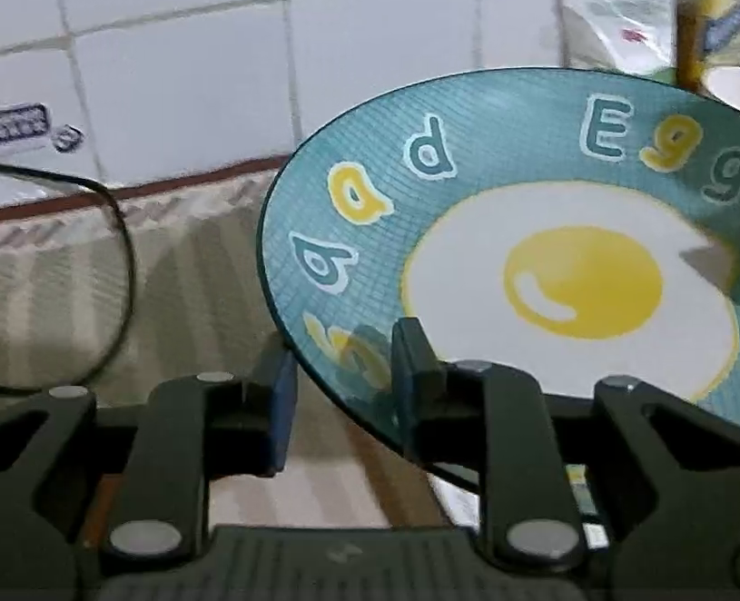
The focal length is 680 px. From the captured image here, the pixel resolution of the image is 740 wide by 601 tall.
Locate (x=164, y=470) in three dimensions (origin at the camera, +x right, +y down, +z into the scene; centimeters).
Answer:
(-2.4, 2.1, 7.6)

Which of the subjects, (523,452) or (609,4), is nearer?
(523,452)

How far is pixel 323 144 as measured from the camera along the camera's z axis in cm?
21.6

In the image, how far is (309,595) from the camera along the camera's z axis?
5.6 cm

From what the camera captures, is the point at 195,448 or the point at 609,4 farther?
the point at 609,4

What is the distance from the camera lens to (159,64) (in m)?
0.421

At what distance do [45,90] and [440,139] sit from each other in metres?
0.304

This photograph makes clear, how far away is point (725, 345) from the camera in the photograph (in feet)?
0.590

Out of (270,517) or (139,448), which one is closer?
(139,448)

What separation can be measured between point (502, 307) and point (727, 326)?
70 mm

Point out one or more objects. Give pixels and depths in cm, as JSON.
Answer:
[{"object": "blue egg plate", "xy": [583, 260], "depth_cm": 20.8}]

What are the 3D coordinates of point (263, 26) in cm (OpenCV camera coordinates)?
(-7.2, -18.5, 43.0)

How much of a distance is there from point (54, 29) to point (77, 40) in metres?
0.017

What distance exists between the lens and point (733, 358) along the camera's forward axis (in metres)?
0.177

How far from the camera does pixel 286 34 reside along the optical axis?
1.443 ft

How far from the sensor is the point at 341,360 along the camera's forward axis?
163 millimetres

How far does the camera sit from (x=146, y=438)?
0.084 meters

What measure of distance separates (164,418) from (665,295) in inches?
6.25
